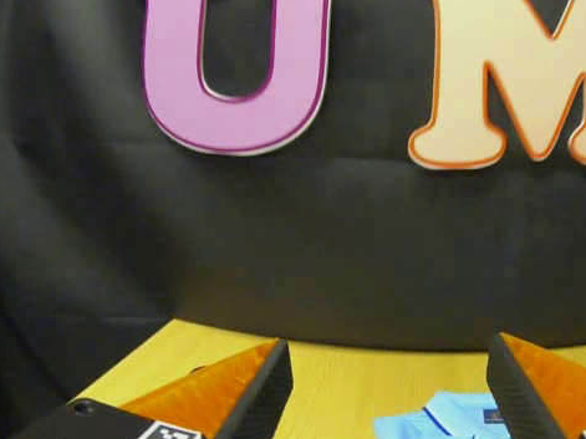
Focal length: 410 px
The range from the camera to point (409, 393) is 45.0 centimetres.
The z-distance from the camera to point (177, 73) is 46.1 centimetres.
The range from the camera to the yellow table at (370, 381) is 48.3 centimetres.
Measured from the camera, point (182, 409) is 9.7 centimetres away.
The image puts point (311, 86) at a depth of 42.3 centimetres.
